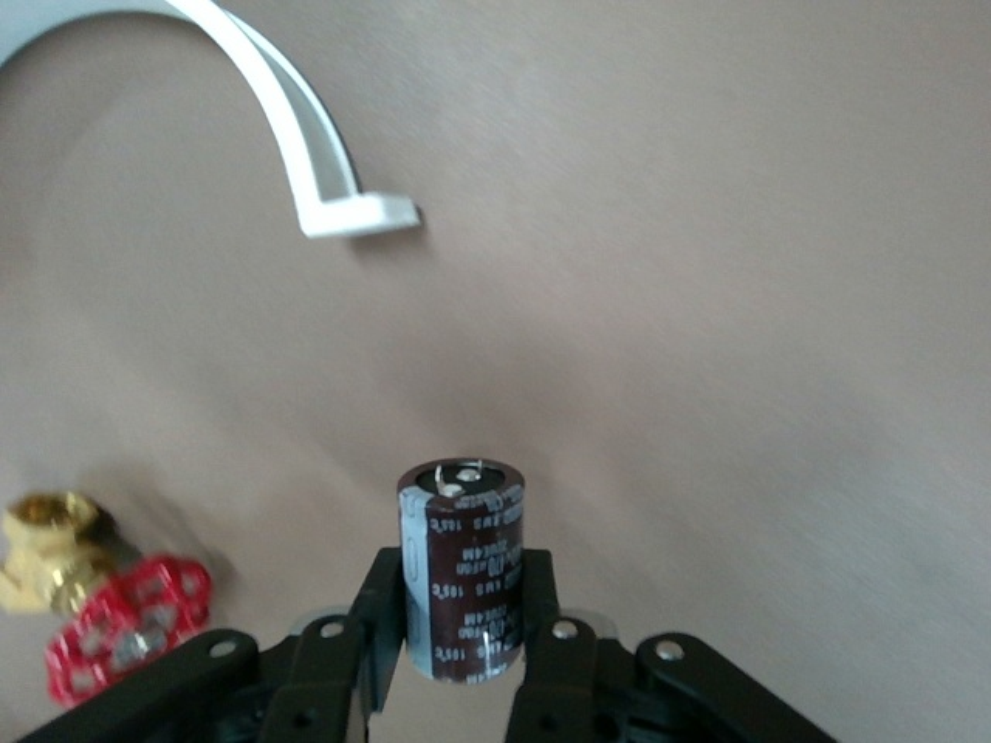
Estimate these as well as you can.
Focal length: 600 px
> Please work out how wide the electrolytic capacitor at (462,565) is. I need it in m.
The electrolytic capacitor at (462,565): about 0.027m.
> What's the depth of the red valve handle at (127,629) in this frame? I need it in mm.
I'd estimate 182mm.
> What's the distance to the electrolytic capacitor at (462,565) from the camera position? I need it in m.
Roughly 0.133m from the viewpoint.
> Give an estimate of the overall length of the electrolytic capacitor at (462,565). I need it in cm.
I'd put the electrolytic capacitor at (462,565) at 5.2cm.
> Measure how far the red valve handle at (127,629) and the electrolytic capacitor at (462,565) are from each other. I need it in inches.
They're about 4.8in apart.
